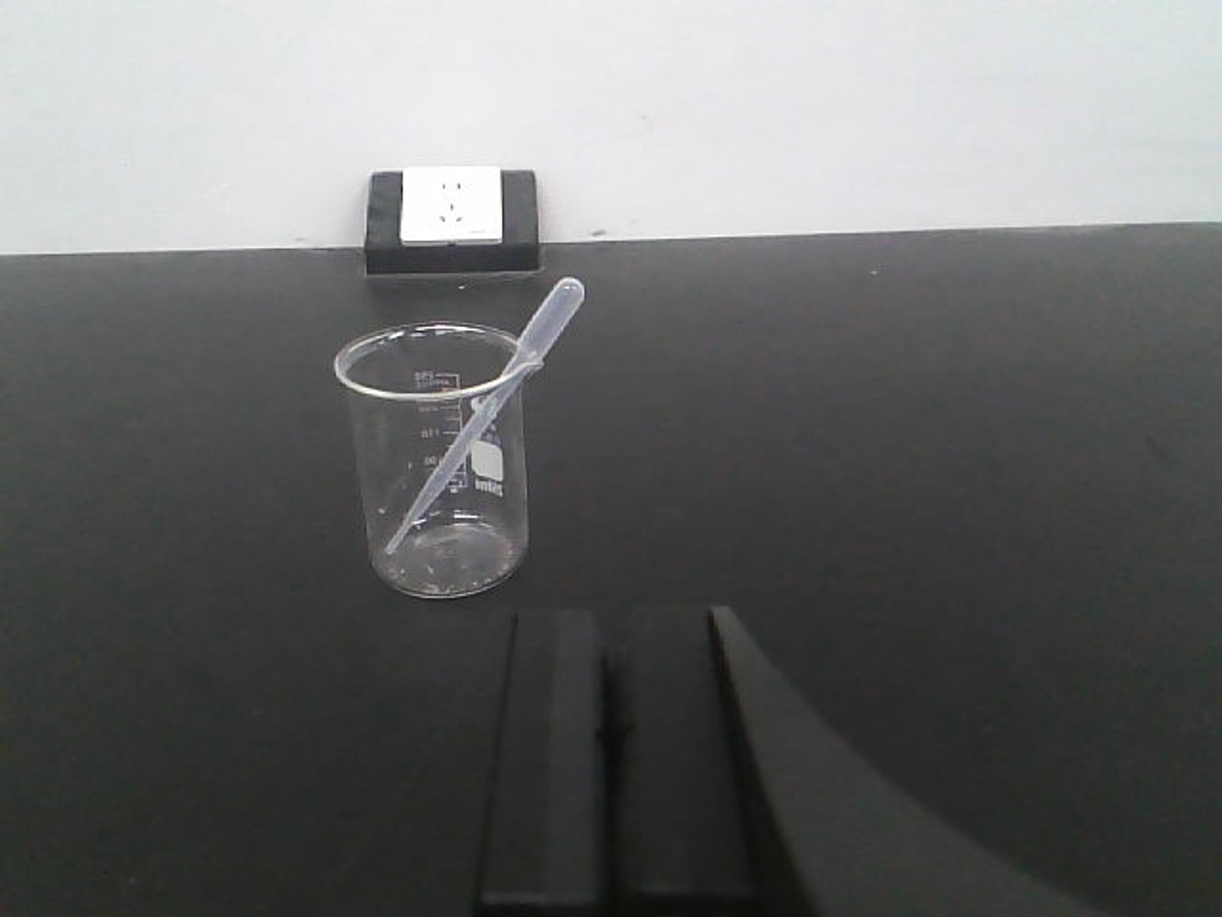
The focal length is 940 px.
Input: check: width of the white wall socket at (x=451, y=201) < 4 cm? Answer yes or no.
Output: no
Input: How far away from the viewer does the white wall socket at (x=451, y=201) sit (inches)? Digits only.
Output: 32.7
